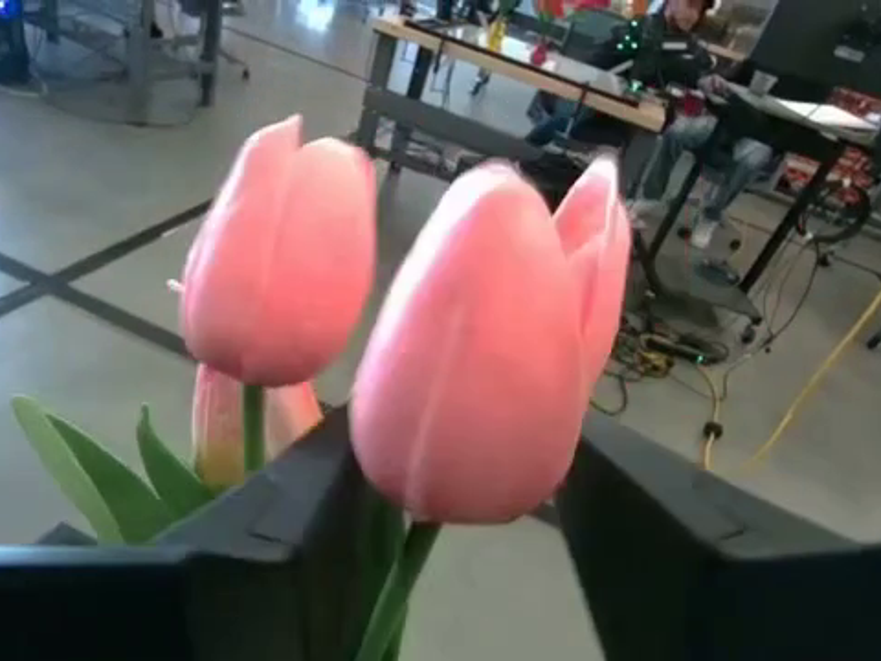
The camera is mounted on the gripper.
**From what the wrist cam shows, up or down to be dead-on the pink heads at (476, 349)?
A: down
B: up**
B

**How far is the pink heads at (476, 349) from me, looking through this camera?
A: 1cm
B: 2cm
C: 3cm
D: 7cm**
D

